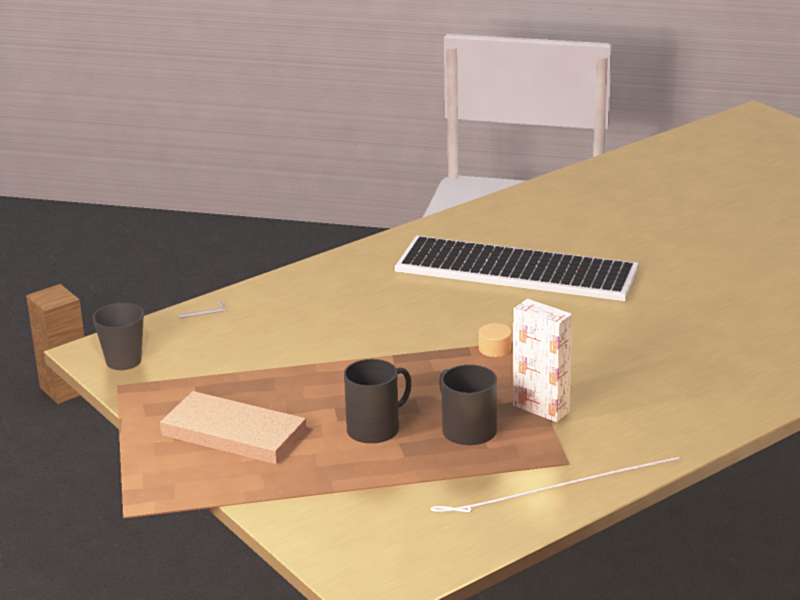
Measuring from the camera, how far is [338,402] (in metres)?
2.804

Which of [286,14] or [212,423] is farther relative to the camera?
[286,14]

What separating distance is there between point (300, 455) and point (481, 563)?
388 mm

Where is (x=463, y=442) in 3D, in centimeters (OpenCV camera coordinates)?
(9.9, 22.3, 268.4)

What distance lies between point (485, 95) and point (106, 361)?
5.673 feet

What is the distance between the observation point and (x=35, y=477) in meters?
4.147

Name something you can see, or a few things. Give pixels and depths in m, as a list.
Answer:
- keyboard (519, 268): 3.165 m

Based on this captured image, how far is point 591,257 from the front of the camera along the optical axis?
3202 mm

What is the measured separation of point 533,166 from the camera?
5061 millimetres

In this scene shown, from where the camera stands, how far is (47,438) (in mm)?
4295

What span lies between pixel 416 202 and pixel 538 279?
2.110 meters

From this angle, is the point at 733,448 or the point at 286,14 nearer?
the point at 733,448

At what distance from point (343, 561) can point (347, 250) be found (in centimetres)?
96.4

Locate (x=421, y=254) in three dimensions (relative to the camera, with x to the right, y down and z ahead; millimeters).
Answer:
(40, -86, 3224)

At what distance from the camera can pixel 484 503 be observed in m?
2.548

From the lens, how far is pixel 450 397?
104.56 inches

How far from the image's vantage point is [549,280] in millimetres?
3124

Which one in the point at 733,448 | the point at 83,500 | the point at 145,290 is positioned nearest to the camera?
the point at 733,448
